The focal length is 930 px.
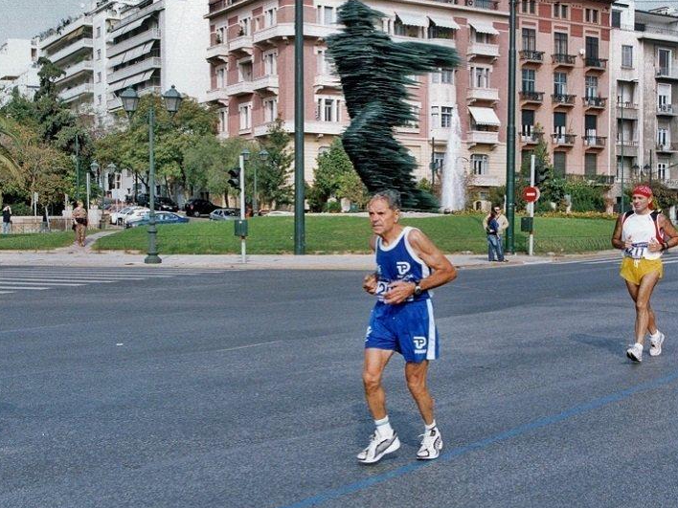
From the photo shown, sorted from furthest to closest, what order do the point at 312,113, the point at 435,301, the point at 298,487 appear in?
1. the point at 312,113
2. the point at 435,301
3. the point at 298,487

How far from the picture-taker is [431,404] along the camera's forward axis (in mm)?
6104

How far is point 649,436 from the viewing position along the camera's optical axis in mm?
6638

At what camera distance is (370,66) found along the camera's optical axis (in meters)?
12.4

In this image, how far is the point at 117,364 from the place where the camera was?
32.8ft

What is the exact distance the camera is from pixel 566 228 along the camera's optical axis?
139ft

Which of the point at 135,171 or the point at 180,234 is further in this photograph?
the point at 135,171

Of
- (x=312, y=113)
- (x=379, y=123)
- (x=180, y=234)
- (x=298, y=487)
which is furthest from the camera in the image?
(x=312, y=113)

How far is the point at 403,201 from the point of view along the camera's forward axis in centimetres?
1328

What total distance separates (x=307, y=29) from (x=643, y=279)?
5702 cm

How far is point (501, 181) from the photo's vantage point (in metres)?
73.7

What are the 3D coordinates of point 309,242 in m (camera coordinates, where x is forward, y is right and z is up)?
(35.18, -1.11, 0.44)

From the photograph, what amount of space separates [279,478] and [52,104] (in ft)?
247

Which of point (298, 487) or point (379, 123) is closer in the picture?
point (298, 487)

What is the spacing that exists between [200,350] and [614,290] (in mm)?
10343

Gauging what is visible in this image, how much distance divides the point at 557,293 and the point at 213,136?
52.6 m

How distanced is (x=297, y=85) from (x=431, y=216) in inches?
592

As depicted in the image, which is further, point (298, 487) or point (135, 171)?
point (135, 171)

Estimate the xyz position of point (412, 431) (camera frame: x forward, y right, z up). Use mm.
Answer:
(6816, 537, -1305)

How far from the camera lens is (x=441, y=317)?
14.3 metres

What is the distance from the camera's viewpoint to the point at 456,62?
13.0 metres

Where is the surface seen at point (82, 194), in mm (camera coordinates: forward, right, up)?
(68291, -18900, 4380)

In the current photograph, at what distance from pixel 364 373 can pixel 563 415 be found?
2.18 metres
